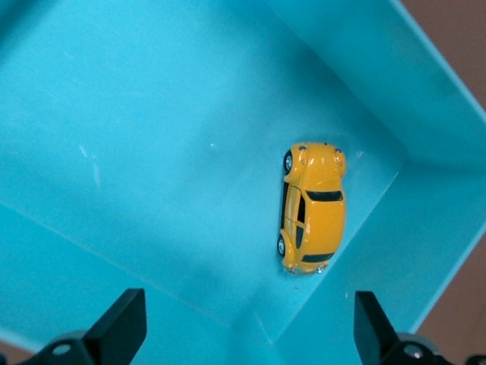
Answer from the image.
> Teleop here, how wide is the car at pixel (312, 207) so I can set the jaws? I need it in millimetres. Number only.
50
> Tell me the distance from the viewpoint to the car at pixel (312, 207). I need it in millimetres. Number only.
264
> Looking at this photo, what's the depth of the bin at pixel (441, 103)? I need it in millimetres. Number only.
240
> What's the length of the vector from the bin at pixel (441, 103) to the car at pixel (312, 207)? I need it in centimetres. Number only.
11.5
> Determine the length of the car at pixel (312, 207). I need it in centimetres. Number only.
10.7
